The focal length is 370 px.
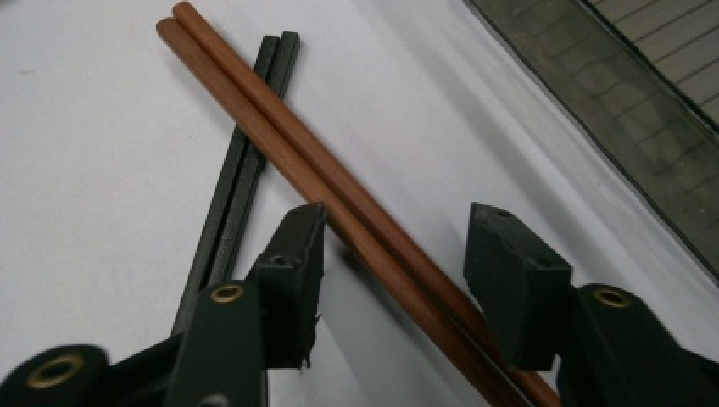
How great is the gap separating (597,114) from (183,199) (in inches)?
5.23

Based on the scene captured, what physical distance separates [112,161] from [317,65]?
0.256 feet

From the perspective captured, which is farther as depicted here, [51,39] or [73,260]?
[51,39]

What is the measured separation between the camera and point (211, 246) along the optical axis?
11.0 cm

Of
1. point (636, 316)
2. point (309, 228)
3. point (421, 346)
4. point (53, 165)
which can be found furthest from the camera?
point (53, 165)

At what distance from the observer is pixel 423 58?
13.5cm

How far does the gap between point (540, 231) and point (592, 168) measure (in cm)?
2.9

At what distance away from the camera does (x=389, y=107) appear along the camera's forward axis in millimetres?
128

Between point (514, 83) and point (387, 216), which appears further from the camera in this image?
point (514, 83)

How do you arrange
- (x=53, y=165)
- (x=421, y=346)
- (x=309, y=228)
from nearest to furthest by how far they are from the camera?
(x=309, y=228) → (x=421, y=346) → (x=53, y=165)

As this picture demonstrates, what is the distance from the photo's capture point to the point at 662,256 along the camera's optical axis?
10.8 cm

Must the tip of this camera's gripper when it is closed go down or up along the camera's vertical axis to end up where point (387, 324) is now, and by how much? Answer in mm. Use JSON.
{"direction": "down", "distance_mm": 28}

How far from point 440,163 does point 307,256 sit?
0.066m

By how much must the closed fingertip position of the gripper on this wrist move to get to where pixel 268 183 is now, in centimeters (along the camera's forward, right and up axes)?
(0.8, -3.8, 1.3)

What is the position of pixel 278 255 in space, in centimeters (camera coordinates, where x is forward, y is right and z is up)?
(6.9, -1.5, -1.0)

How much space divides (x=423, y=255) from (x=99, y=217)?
0.335ft

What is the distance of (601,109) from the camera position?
11.1cm

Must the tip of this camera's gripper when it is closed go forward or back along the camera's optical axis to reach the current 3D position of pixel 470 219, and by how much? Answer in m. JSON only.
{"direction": "back", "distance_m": 0.022}

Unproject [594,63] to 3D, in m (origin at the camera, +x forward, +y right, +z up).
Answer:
(0.106, 0.068, 0.040)

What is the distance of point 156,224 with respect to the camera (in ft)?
0.378

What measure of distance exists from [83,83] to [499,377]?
0.166 m

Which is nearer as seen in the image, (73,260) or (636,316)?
(636,316)

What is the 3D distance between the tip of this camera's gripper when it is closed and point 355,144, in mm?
30

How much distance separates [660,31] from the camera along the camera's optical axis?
0.132 meters

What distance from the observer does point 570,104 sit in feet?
0.397

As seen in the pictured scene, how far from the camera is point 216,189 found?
0.381ft

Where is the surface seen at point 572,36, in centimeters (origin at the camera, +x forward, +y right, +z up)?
(10.7, 6.2, 4.9)
